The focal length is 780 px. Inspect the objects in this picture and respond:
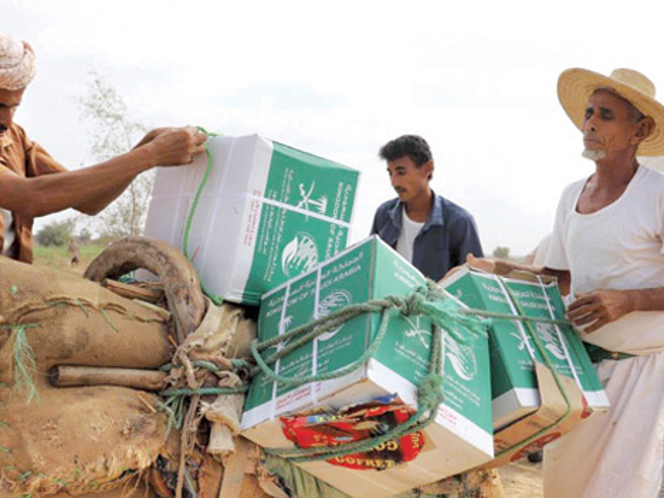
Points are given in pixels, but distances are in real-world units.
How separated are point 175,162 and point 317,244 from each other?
462 millimetres

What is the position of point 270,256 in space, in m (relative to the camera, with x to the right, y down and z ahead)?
(-0.17, 0.02, 2.14)

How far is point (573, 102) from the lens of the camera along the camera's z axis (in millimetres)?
3052

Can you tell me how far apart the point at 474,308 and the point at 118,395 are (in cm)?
97

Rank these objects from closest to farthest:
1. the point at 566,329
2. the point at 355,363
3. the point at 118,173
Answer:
the point at 355,363 → the point at 118,173 → the point at 566,329

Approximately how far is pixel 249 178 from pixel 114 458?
796 mm

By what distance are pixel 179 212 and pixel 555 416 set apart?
1175mm

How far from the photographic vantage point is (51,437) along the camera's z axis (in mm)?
1559

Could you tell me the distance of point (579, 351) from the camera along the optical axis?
2.35 m

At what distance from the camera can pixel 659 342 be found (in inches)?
102

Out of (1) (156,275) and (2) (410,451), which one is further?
(1) (156,275)

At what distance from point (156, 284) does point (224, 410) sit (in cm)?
42

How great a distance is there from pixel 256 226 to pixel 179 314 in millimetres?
349

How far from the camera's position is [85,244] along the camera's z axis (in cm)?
1492

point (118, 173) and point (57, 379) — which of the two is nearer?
point (57, 379)

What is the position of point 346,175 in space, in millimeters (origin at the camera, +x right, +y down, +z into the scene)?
(43, -213, 2265)

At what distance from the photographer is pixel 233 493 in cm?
181

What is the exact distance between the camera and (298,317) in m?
1.92

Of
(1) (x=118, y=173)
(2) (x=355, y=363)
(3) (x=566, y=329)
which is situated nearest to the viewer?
(2) (x=355, y=363)

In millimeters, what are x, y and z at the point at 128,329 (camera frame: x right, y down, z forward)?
(-456, 181, 1758)

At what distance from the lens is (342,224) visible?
230 centimetres

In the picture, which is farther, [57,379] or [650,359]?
[650,359]

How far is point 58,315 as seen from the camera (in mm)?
1646
